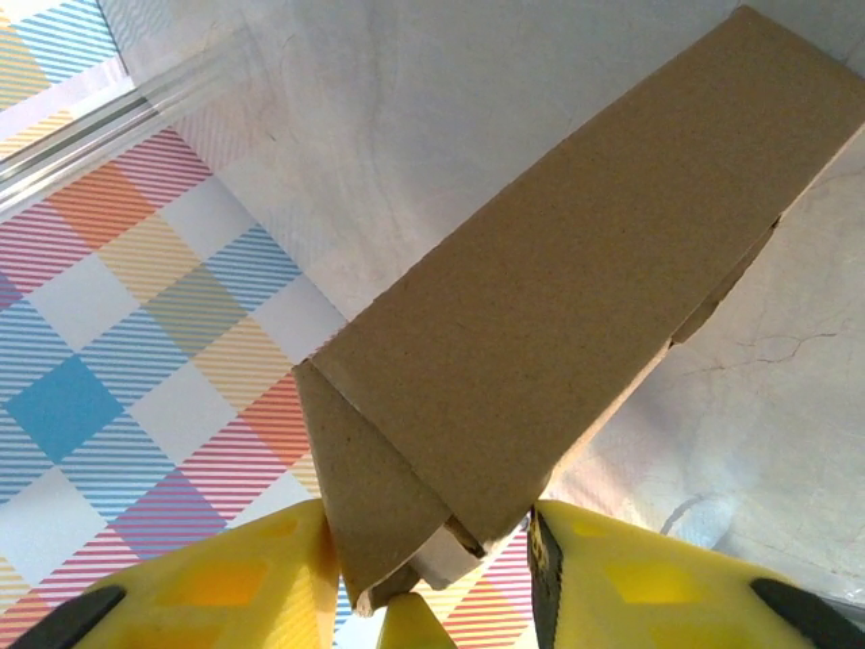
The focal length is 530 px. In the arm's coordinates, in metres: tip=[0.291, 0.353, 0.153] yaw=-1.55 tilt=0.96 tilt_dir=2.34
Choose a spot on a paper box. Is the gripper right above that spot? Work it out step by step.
Paper box: pixel (568, 271)
Where the gripper would land: (812, 135)
Offset right in the image ≈ -0.013 m
Offset up in the image ≈ 0.019 m, after correcting for the viewing angle (in raw pixels, the point is below the landing spot)
Image right, in the arm's axes = (cos(yaw), sin(yaw)) = (cos(-1.55), sin(-1.55)) = (0.021, -1.000)
Image up, in the arm's axes = (-sin(yaw), cos(yaw)) = (1.000, 0.021)
Move = offset right * image right + offset up * image up = -0.013 * (0.021, -1.000) + 0.019 * (1.000, 0.021) = (0.019, 0.013) m
New position = tip + move = (0.291, 0.353) + (0.019, 0.013) = (0.310, 0.366) m
Distance to move = sqrt(0.019^2 + 0.013^2) = 0.023 m
Lined up (within 0.02 m)? 0.023 >= 0.02, so no
